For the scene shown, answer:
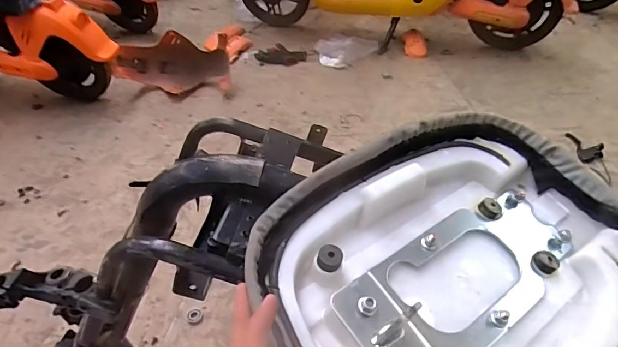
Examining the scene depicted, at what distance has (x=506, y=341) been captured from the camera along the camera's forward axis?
352mm

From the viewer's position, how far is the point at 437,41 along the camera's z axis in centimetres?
192.9

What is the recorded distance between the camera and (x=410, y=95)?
158.6 centimetres

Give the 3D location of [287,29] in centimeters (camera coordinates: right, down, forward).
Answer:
(-10.4, -71.4, 216.6)

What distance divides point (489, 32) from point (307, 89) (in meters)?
0.826

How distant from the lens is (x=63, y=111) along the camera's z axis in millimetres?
1646

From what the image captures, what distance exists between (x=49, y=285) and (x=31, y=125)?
1.243 metres

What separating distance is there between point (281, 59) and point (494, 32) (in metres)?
0.889

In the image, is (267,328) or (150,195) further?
(150,195)

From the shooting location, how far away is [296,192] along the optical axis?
36.5 centimetres

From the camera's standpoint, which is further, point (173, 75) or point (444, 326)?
point (173, 75)

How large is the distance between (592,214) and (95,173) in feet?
4.205

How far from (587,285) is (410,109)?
3.921ft

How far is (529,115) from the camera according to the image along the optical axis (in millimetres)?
1479

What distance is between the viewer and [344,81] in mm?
1688

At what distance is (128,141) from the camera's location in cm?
140.4

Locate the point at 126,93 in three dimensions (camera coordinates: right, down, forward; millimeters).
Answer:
(-719, -318, 1724)

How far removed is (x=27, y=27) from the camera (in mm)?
1472

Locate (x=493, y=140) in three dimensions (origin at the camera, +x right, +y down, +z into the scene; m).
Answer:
(0.196, -0.035, 0.462)

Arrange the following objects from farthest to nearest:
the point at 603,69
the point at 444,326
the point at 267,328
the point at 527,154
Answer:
the point at 603,69 → the point at 527,154 → the point at 444,326 → the point at 267,328

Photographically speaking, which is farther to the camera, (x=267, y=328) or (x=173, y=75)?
(x=173, y=75)

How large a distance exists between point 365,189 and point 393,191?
25mm

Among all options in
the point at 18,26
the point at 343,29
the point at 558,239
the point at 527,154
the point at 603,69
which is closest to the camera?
the point at 558,239
